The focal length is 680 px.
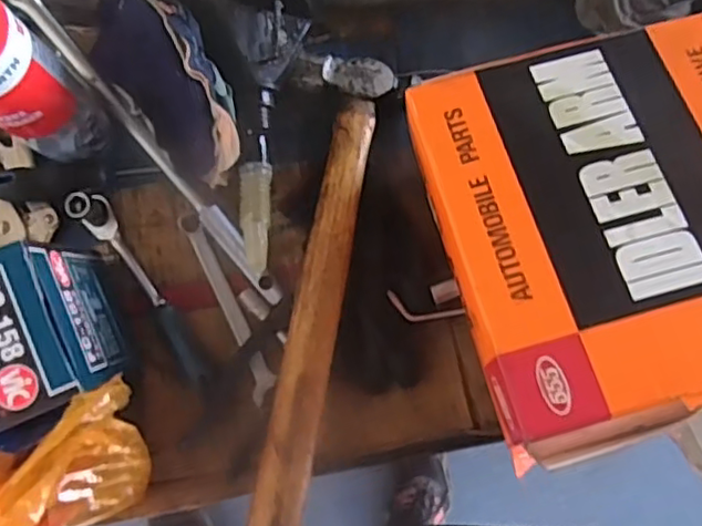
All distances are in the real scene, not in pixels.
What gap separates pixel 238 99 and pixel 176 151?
0.08 m

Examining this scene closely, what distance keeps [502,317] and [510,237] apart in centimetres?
4.9

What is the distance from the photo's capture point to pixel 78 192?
54.2cm

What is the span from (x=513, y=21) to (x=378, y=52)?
125 millimetres

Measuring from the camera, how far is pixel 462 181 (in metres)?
0.42

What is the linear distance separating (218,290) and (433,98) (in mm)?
244

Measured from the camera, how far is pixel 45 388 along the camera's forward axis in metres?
0.41

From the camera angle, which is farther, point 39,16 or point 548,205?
point 39,16

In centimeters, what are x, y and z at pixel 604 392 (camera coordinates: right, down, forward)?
(13.6, 6.9, 37.4)

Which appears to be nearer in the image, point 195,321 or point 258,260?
point 258,260

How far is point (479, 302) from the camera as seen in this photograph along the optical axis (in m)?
0.40

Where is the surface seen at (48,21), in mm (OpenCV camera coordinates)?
(-255, -203, 560)

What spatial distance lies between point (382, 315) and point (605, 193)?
0.21m

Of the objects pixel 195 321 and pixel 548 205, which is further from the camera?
pixel 195 321

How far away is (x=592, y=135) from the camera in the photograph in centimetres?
42.2

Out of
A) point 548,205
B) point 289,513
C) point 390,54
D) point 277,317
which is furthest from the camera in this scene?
point 390,54

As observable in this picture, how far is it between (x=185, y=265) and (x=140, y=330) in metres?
0.06

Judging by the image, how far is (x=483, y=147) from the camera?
16.72 inches

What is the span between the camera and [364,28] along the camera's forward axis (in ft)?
2.00

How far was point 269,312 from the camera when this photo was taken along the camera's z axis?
55.8 cm

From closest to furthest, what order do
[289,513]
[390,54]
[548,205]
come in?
[548,205]
[289,513]
[390,54]

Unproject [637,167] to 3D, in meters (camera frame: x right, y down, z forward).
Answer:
(0.176, -0.059, 0.415)

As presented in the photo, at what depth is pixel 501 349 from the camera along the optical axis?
38.7cm
